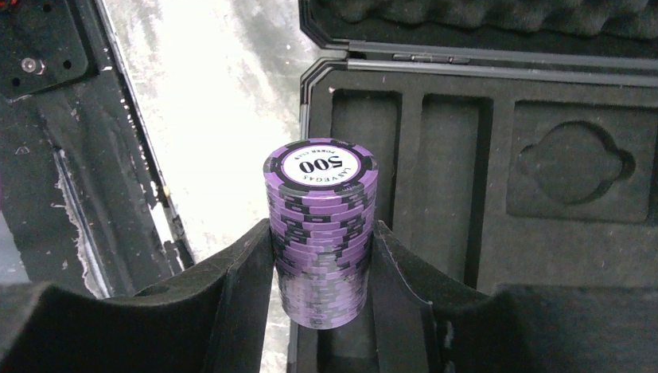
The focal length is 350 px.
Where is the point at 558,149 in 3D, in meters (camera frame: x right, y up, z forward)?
(0.143, 0.023, 0.211)

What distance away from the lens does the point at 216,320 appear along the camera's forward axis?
0.076 m

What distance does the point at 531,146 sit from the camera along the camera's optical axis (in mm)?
211

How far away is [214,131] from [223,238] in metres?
0.080

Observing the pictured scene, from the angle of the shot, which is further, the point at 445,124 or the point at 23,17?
the point at 23,17

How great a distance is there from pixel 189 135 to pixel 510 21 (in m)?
0.220

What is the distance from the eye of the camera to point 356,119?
8.55 inches

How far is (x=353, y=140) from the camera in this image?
21.9cm

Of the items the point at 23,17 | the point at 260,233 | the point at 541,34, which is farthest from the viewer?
the point at 23,17

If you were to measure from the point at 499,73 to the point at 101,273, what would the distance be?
30.7 cm

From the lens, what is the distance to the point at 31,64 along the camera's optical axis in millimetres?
249

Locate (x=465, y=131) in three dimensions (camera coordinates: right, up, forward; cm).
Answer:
(8.6, 3.4, 21.4)

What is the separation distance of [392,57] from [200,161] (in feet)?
0.509

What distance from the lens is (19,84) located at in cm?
25.2

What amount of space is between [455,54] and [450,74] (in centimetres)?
1.1

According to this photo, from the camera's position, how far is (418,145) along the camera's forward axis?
0.216 metres

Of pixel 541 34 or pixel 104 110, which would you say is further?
pixel 104 110

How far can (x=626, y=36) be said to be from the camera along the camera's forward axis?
18.6 centimetres

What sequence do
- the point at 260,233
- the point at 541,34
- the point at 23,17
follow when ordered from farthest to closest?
the point at 23,17, the point at 541,34, the point at 260,233

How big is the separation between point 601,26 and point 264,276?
215mm

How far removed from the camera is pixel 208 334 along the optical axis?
0.071 metres

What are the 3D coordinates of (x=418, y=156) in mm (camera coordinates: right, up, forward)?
(57, 19, 216)

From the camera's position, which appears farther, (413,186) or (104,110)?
(104,110)
